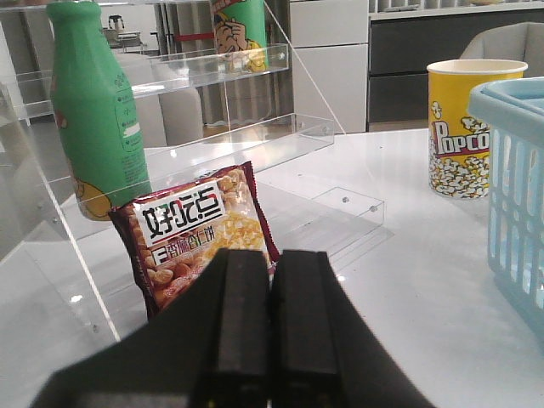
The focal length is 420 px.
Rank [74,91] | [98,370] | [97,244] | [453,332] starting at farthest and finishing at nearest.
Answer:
[97,244]
[453,332]
[74,91]
[98,370]

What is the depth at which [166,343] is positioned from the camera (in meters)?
0.071

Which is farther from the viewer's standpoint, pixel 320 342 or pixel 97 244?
pixel 97 244

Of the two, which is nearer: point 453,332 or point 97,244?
point 453,332

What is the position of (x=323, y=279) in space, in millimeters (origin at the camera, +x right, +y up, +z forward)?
(12, -22, 99)

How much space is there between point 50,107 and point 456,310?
1.351 ft

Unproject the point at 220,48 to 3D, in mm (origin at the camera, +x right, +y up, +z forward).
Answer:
(-65, 171, 523)

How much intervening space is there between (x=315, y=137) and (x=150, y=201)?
0.836ft

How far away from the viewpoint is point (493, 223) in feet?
1.302

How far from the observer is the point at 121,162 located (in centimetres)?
35.9

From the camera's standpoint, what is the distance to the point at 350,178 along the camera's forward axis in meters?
0.690

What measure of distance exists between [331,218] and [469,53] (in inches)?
55.33

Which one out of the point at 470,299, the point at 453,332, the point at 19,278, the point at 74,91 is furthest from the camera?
the point at 19,278

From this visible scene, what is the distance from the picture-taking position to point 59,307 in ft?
1.405

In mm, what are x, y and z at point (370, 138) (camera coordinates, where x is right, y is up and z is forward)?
(208, 100, 888)

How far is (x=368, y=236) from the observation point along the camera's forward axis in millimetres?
513

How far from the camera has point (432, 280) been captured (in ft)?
1.395

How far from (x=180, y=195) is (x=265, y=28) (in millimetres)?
287

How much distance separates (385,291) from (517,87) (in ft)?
0.753

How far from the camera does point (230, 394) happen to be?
7.2 centimetres

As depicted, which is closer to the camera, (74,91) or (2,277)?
(74,91)

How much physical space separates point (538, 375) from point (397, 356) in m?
0.101

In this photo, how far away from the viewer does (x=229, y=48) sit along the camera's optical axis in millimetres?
518
